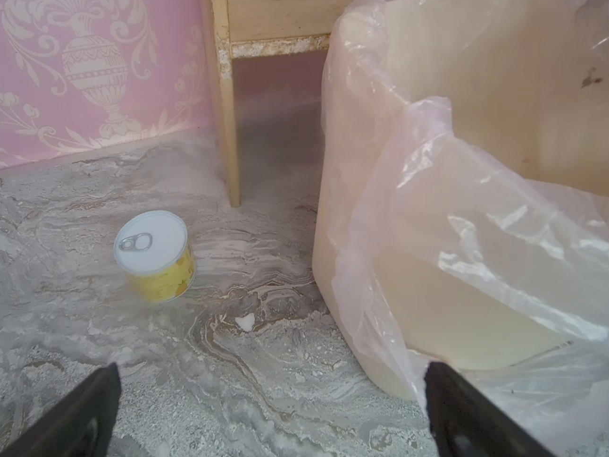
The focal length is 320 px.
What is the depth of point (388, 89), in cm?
14.5
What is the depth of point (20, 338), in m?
0.329
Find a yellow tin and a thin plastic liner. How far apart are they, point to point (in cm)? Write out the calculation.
Yellow tin: at (151, 250), depth: about 32.8 cm
Thin plastic liner: at (463, 181), depth: about 11.3 cm
Difference across the image: about 20.0 cm
Depth difference = 32.8 - 11.3 = 21.5 cm
Distance = sqrt(difference across the image^2 + depth difference^2) = sqrt(20.0^2 + 21.5^2) = 29.4 cm
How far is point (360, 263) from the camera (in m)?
0.168
